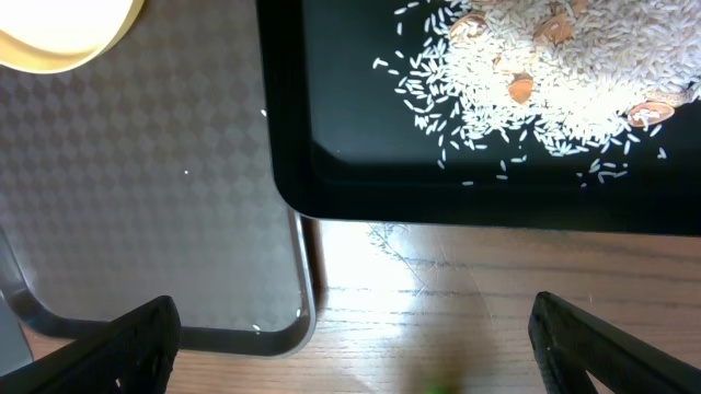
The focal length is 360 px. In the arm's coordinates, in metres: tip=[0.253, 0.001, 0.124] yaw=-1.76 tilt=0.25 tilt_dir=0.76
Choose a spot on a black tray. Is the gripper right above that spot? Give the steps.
Black tray: at (356, 170)
Spot straight below the gripper: (390, 196)
Error right in the picture ≈ -0.023 m
Error up in the picture ≈ 0.012 m
Picture right, in the arm's axes = (cos(yaw), sin(yaw)) = (cos(-1.76), sin(-1.76)) = (-0.188, -0.982)
Picture up, in the arm's axes = (-sin(yaw), cos(yaw)) = (0.982, -0.188)
Move = error right * picture right + error up * picture up = -0.023 * (-0.188, -0.982) + 0.012 * (0.982, -0.188) = (0.016, 0.020) m
Goal = tip + move = (0.253, 0.001) + (0.016, 0.020) = (0.269, 0.021) m
Length of the move = sqrt(0.016^2 + 0.020^2) = 0.026 m
Lined up (within 0.02 m)? 0.026 >= 0.02, so no
